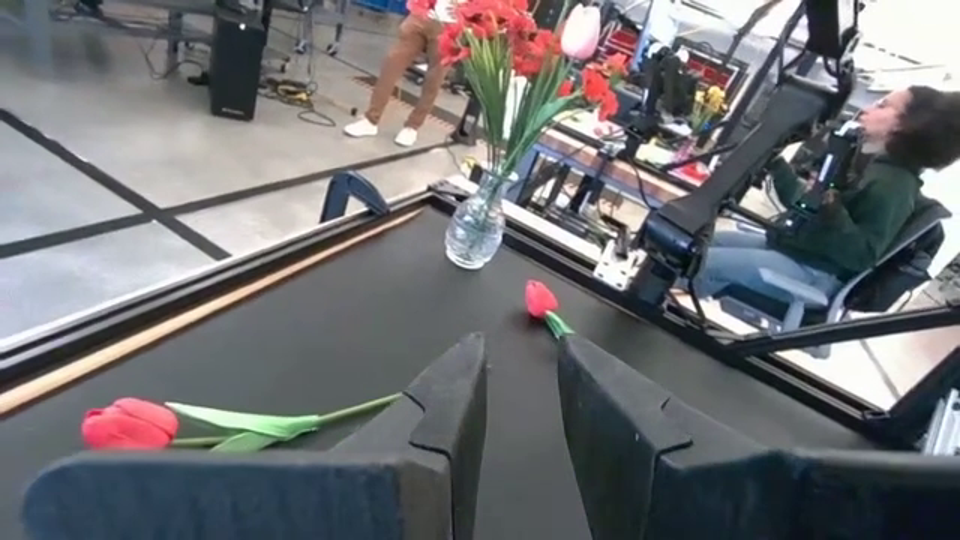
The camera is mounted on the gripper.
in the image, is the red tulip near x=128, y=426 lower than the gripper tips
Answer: Yes
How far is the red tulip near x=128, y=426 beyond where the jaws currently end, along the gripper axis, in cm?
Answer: 13.7 cm
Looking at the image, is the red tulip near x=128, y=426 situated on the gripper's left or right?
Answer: Left
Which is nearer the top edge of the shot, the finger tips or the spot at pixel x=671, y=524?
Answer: The finger tips
